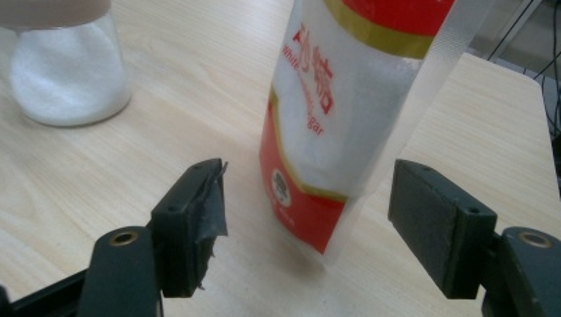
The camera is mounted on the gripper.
1. Of the spot at (317, 23) and the spot at (67, 212), which has the smaller depth? Reply in plain English.
Of the spot at (317, 23) and the spot at (67, 212), the one in front from the camera's view is the spot at (317, 23).
2. What depth would a depth sensor at the camera report for the spot at (279, 258)? Reply in plain English.
The spot at (279, 258) appears at a camera distance of 176mm.
3. Need depth of the spot at (186, 75) from the camera. Reply in plain English.
The scene depth at the spot at (186, 75) is 291mm.
4. the spot at (545, 191) further than 100mm from cam
Yes
5. Work out how far the spot at (263, 69) is from the camera's viewpoint. Reply in plain English.
From the lens, the spot at (263, 69) is about 322mm away.
